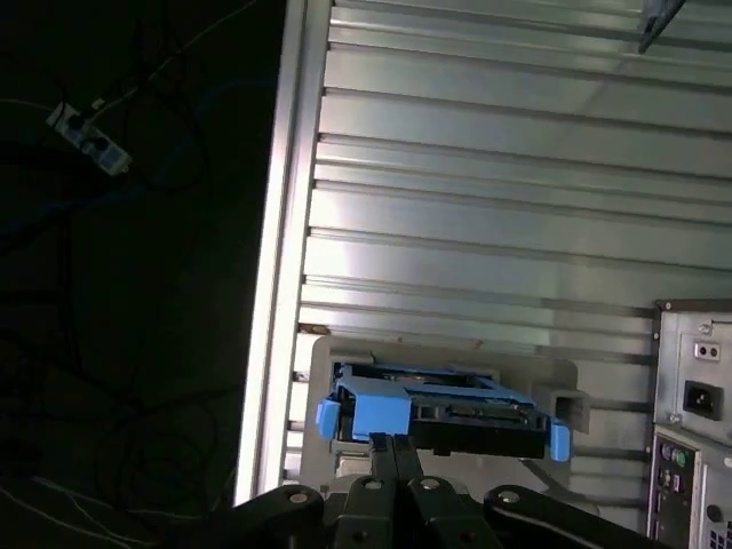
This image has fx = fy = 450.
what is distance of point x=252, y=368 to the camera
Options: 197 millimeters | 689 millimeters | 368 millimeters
368 millimeters
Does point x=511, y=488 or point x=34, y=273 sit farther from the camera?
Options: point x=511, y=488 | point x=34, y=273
point x=34, y=273
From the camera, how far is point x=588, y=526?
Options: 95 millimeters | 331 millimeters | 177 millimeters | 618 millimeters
95 millimeters
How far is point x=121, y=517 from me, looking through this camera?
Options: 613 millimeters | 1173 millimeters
1173 millimeters
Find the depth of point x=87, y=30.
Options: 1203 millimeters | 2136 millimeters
1203 millimeters
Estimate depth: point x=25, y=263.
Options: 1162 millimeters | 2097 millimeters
1162 millimeters
